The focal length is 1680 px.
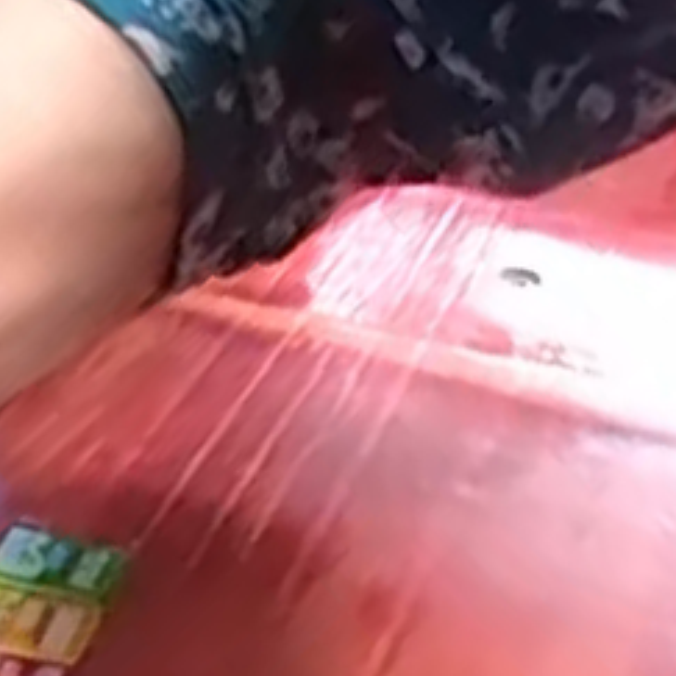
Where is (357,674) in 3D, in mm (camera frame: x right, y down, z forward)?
(4, 66, 324)

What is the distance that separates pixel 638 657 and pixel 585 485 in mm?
53

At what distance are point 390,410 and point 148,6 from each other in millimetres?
139

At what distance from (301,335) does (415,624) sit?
10.1cm

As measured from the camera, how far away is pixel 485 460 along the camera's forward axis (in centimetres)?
38.0

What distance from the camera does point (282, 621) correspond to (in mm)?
336

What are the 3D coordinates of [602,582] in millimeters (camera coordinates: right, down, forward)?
(55, 51, 352)

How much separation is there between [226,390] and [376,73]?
0.295ft

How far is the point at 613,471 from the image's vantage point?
0.380 meters

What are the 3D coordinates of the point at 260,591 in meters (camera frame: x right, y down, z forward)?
(-0.016, 0.052, 0.342)

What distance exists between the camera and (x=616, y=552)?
36.0 centimetres

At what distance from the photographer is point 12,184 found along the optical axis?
244 mm

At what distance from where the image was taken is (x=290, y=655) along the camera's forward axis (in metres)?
0.327

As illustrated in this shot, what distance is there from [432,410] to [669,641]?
8.4 centimetres

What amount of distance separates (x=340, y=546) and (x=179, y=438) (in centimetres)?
5.0

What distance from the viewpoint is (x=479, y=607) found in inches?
13.45

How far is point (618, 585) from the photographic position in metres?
0.350

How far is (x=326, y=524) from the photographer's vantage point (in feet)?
1.181
